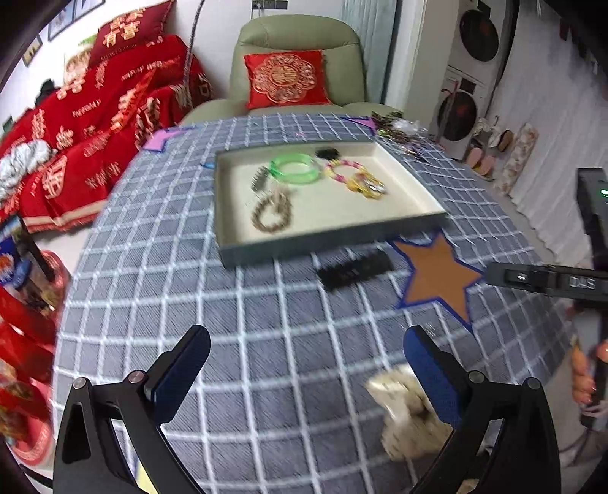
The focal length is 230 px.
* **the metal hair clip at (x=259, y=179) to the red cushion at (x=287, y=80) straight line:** 95.6 cm
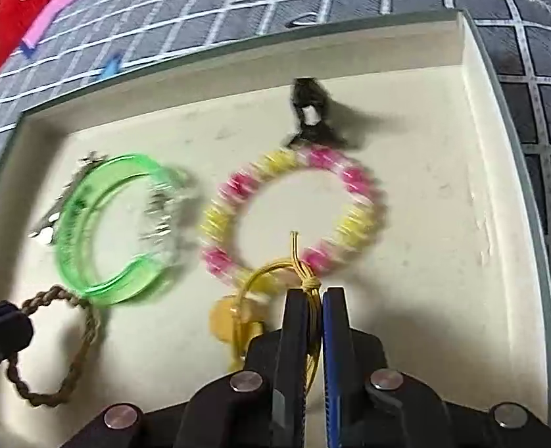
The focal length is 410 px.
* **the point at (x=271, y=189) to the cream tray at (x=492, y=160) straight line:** 9.5 cm
